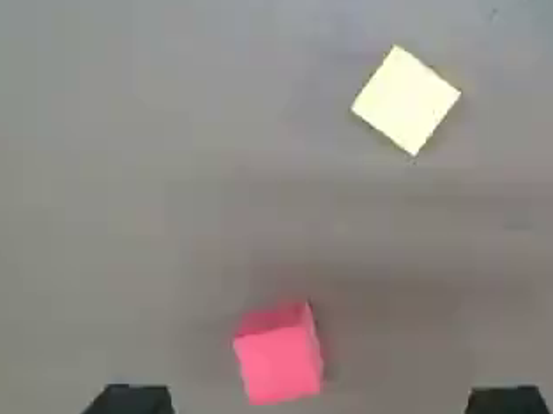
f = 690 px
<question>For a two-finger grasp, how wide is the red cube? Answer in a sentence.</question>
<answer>Edge to edge, the red cube spans 6.7 cm.</answer>
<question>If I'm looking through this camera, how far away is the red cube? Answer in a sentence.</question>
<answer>Seen from the camera, the red cube lies at a depth of 56.1 cm.</answer>
